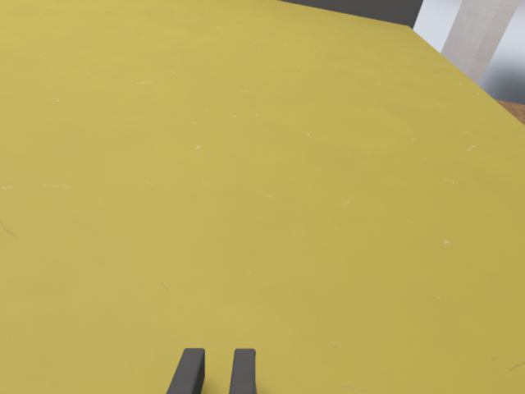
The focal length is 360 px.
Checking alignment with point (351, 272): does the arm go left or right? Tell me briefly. Right, that's it.
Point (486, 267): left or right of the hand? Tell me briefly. Right for point (486, 267).
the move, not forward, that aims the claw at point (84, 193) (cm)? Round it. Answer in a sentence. The offset is 7 centimetres to the left and 4 centimetres up.
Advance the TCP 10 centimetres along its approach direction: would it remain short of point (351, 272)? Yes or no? No
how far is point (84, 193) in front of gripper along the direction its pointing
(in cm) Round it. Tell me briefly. About 7 centimetres along the axis.
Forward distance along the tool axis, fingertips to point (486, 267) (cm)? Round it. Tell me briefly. Close to 7 centimetres.
